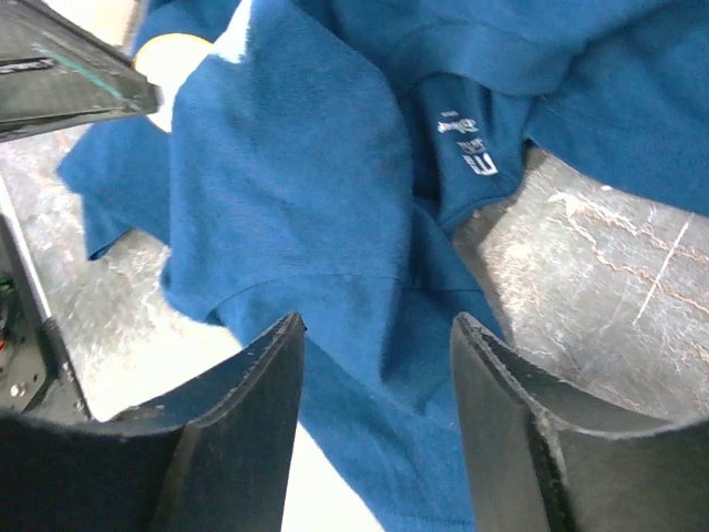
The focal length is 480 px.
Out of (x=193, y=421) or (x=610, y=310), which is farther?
(x=610, y=310)

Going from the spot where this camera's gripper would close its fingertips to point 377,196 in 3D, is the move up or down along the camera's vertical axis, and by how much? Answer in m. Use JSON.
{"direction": "up", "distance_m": 0.045}

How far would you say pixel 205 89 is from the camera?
19.0cm

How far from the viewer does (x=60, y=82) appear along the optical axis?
188mm

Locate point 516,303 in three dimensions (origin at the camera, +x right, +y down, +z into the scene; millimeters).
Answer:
(72, 16, 207)

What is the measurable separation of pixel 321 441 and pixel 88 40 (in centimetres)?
19.8

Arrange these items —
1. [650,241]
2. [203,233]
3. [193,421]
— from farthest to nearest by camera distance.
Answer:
1. [203,233]
2. [650,241]
3. [193,421]

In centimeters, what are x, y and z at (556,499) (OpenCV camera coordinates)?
(2.6, 3.0, 5.9)

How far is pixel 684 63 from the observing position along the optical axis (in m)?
0.179

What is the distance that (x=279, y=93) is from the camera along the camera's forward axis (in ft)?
0.614

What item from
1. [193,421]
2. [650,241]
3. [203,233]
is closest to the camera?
[193,421]

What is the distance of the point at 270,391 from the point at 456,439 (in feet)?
0.438

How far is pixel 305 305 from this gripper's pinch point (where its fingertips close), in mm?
65

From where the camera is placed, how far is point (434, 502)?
0.690 feet

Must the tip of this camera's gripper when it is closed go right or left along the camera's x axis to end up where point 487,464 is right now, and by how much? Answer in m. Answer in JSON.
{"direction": "right", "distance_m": 0.020}

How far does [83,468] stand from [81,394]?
384 mm

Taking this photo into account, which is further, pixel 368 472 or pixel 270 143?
pixel 368 472

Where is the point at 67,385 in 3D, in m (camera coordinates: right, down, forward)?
(-0.224, 0.093, 0.386)

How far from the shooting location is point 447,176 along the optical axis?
218 millimetres

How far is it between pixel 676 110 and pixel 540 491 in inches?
6.94

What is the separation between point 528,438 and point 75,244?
0.425 meters

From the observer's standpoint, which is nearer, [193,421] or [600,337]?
[193,421]

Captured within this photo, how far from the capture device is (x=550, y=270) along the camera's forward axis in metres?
0.201

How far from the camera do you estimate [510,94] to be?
198 mm

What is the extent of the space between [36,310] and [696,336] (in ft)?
1.542

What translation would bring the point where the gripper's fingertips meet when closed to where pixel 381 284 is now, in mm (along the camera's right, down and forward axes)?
(4, -10, 36)

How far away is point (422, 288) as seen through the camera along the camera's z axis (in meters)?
0.203
